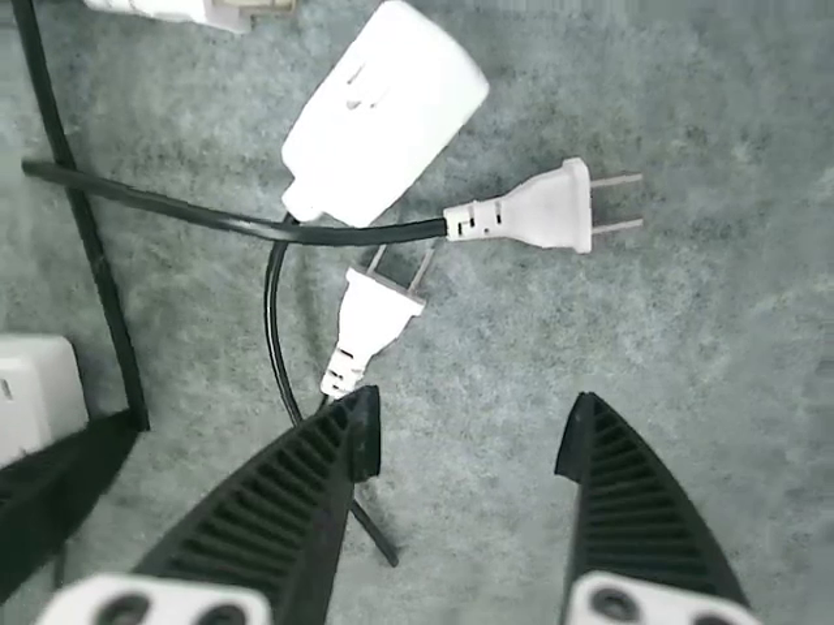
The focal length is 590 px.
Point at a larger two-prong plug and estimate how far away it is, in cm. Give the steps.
Location: (541, 215)
Endpoints: (540, 246), (547, 172)
Span in the image = √((547 − 540)² + (246 − 172)²) = 74 px
Real span ≈ 2.0 cm
Distance = focal length × real span / span in the image = 590 × 2.0 / 74 = 15.9 cm
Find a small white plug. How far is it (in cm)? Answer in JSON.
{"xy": [372, 319], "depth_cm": 16.9}
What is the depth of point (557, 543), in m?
0.20
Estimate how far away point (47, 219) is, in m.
0.18
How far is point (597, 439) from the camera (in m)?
0.11
